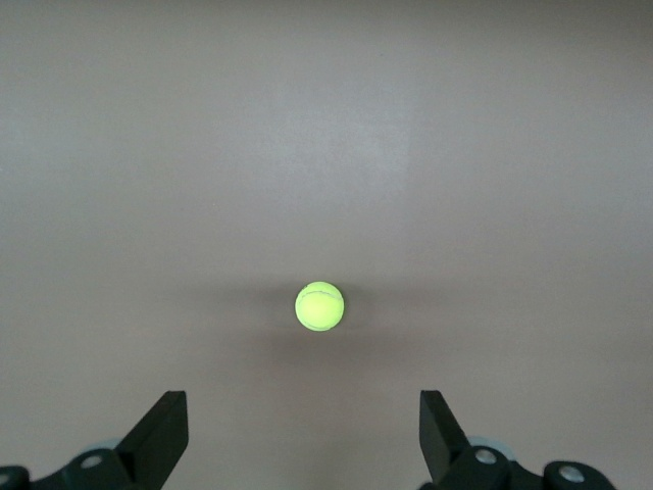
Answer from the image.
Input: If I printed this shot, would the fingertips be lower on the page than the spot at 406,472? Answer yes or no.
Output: no
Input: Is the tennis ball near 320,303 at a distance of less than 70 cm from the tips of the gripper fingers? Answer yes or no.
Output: yes
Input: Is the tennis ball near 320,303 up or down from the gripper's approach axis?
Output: down
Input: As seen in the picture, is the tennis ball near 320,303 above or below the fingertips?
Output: above
